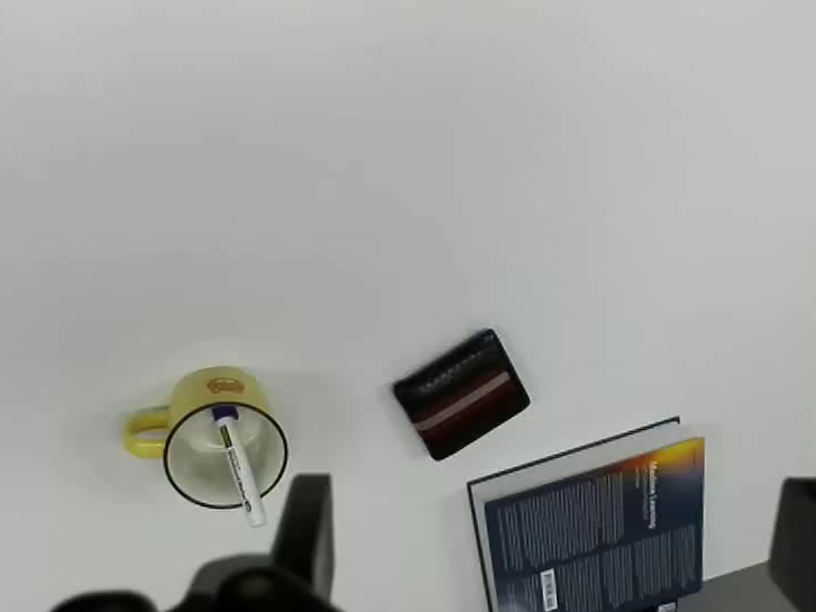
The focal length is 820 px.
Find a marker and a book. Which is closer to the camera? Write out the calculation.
Marker: pixel (227, 417), depth: about 67.1 cm
Book: pixel (586, 514), depth: about 83.4 cm
Comparison: 67.1 < 83.4
Answer: marker
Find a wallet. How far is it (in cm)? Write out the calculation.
Location: (461, 396)
Endpoints: (413, 424), (512, 365)
Apparent size = sqrt((512 - 413)^2 + (424 - 365)^2) = 115 px
Physical size: about 10.6 cm
Depth = focal length * physical size / apparent size = 820 * 10.6 / 115 = 75.6 cm
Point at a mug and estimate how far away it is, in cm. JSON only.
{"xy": [172, 434], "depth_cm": 62.7}
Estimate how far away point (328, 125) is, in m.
0.64
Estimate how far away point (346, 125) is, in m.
0.64
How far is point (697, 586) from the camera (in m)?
0.92
